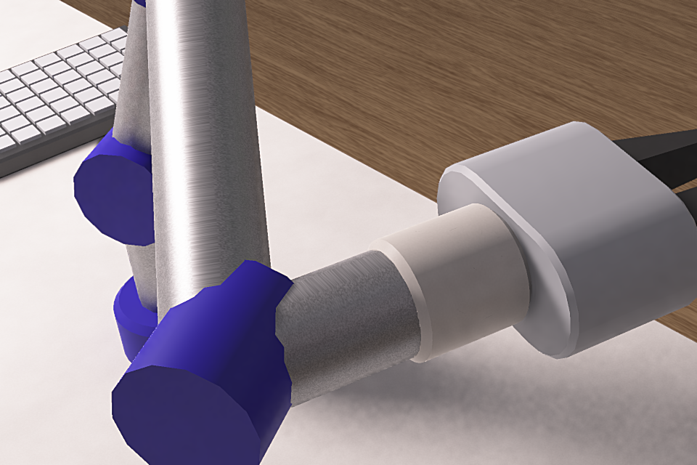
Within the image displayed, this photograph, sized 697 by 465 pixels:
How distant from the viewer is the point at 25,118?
981 mm

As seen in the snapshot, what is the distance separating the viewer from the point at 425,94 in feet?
9.242

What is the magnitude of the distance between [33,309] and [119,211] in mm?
154

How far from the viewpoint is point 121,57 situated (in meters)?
1.042

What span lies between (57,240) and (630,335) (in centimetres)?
36.8

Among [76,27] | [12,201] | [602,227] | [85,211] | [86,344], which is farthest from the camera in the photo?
[76,27]

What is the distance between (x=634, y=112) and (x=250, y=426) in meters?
2.306

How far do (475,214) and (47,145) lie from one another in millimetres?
514

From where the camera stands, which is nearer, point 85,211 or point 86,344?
point 85,211

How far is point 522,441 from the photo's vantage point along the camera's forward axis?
68.1 cm

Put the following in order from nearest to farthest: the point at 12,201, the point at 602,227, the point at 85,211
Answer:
1. the point at 602,227
2. the point at 85,211
3. the point at 12,201

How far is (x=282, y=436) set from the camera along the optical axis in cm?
70.4

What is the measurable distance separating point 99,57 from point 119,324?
1.172 ft

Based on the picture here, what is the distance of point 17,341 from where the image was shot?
795 mm

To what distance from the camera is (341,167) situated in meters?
0.910

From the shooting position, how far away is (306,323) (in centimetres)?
47.9

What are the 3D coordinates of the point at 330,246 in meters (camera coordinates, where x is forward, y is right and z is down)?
(0.837, -0.011, 0.009)

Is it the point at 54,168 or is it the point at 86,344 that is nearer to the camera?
the point at 86,344

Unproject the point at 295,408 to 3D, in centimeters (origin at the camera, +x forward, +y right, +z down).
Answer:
(72.0, -2.8, 9.2)

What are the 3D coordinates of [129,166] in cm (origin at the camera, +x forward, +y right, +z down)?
(67.6, -10.7, -3.3)

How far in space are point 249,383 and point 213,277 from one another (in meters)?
0.048

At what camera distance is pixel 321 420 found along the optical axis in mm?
711

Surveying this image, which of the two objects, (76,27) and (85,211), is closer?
(85,211)
